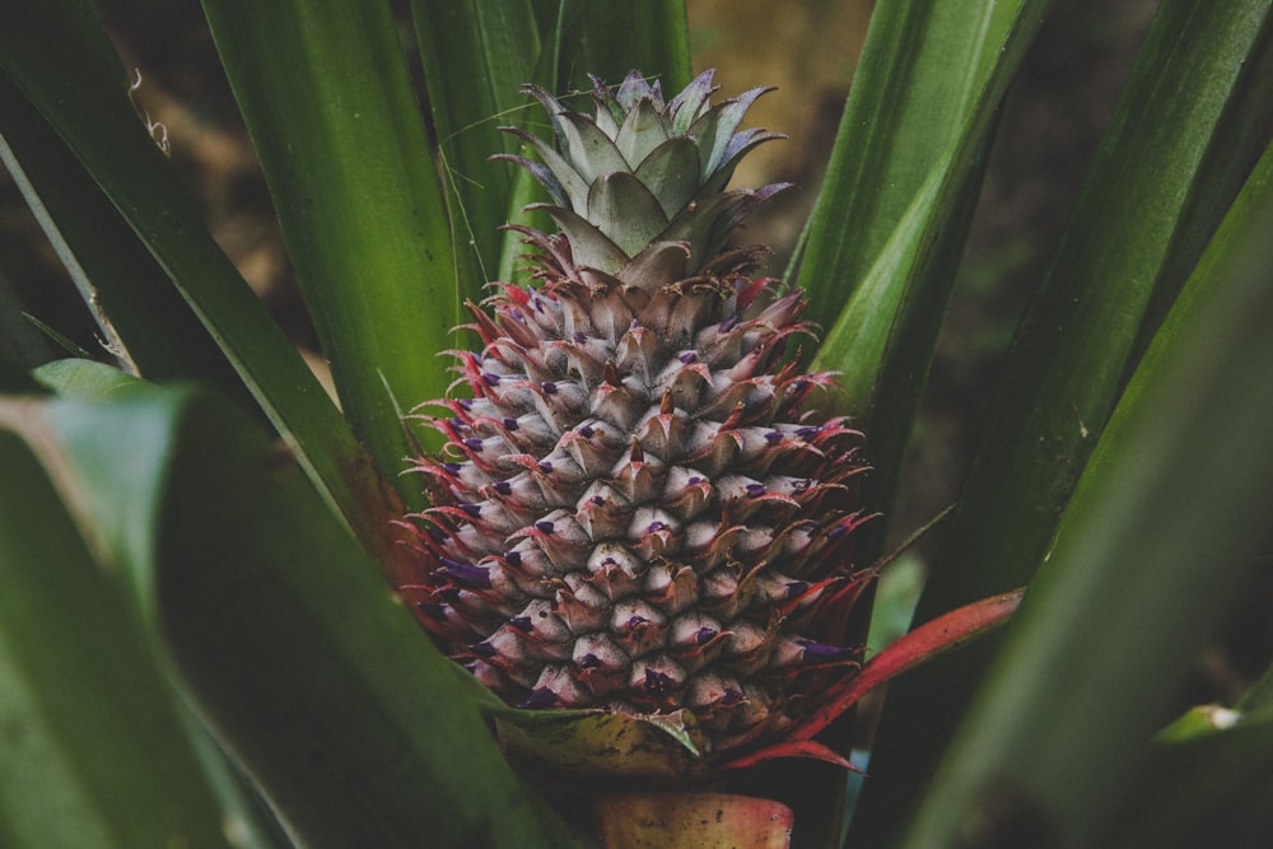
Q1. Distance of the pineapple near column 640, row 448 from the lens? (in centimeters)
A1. about 35.1 cm

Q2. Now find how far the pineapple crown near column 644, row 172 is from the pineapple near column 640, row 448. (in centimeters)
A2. about 7.4 cm

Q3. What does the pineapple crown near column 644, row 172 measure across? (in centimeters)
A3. about 7.7 cm

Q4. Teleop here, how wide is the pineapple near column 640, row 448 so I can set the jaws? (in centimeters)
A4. about 11.7 cm

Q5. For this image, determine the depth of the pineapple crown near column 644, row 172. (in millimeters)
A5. about 364 mm

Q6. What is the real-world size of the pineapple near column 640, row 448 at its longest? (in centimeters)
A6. about 16.8 cm

